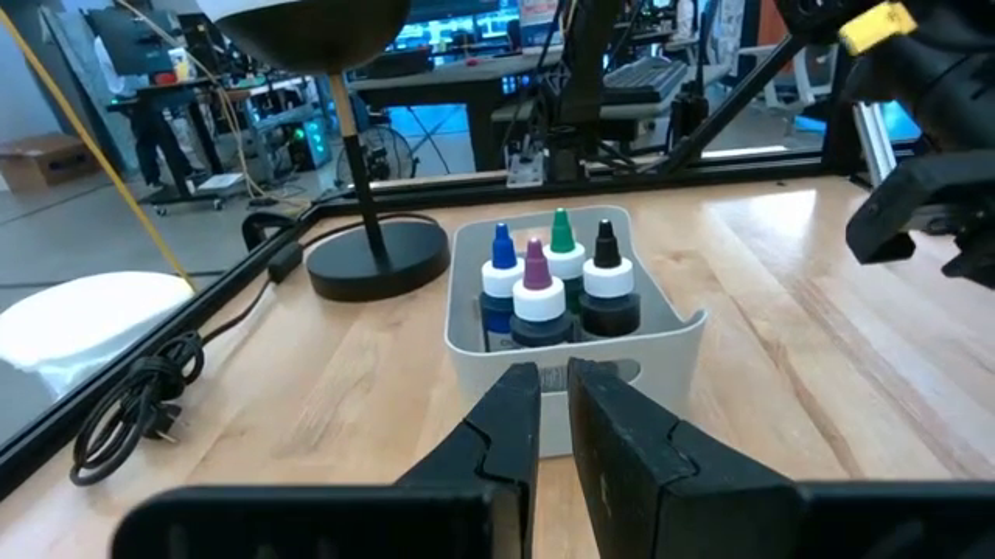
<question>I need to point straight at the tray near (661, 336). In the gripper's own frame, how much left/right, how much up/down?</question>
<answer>right 0.07 m; down 0.05 m</answer>
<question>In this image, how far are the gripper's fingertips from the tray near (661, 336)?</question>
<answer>~0.16 m</answer>
